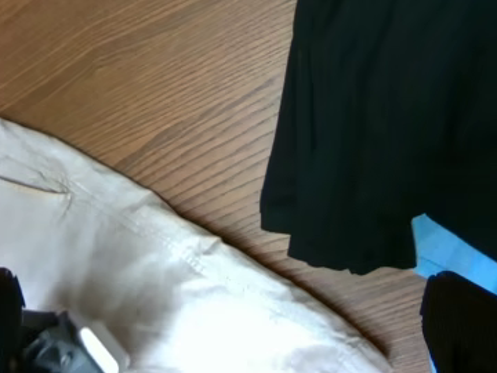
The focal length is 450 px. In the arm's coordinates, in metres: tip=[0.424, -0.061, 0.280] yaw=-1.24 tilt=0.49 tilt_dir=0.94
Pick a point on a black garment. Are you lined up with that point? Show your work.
Black garment: pixel (475, 104)
Spot straight below the gripper: (323, 166)
Gap right in the picture ≈ 0.104 m
Gap up in the picture ≈ 0.048 m
Picture right, in the arm's axes = (cos(yaw), sin(yaw)) = (cos(-1.24), sin(-1.24)) = (0.325, -0.946)
Picture up, in the arm's axes = (-sin(yaw), cos(yaw)) = (0.946, 0.325)
Move = gap right × picture right + gap up × picture up = 0.104 × (0.325, -0.946) + 0.048 × (0.946, 0.325) = (0.079, -0.083) m
New position = tip + move = (0.424, -0.061) + (0.079, -0.083) = (0.503, -0.144) m
Distance to move = √(0.079² + (-0.083)²) = 0.115 m
Lined up (within 0.02 m)? 0.115 ≥ 0.02, so no
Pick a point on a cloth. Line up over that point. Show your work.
Cloth: pixel (8, 202)
Spot straight below the gripper: (323, 166)
Gap right in the picture ≈ -0.328 m
Gap up in the picture ≈ -0.052 m
Picture right, in the arm's axes = (cos(yaw), sin(yaw)) = (cos(-1.24), sin(-1.24)) = (0.325, -0.946)
Picture up, in the arm's axes = (-sin(yaw), cos(yaw)) = (0.946, 0.325)
Move = gap right × picture right + gap up × picture up = -0.328 × (0.325, -0.946) + (-0.052) × (0.946, 0.325) = (-0.156, 0.293) m
New position = tip + move = (0.424, -0.061) + (-0.156, 0.293) = (0.268, 0.232) m
Distance to move = √((-0.156)² + 0.293²) = 0.332 m
Already lined up (within 0.02 m)? 0.332 ≥ 0.02, so no
